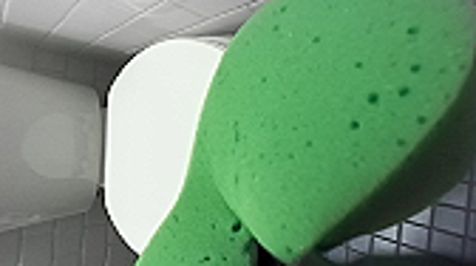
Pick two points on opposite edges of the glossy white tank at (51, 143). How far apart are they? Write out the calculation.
Real size ≈ 32.1 cm
Endpoints: (51, 80), (51, 216)
Size in pixels = 216 − 80 = 136 px
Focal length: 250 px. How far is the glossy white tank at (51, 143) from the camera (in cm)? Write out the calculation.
Depth = focal length × real size / size in pixels = 250 × 32.1 / 136 = 59.0 cm
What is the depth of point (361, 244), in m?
0.581
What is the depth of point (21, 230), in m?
0.684
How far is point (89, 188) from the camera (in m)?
0.616
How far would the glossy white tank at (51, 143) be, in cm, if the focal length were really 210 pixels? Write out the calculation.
Depth = focal length × real size / size in pixels = 210 × 32.1 / 136 = 49.6 cm
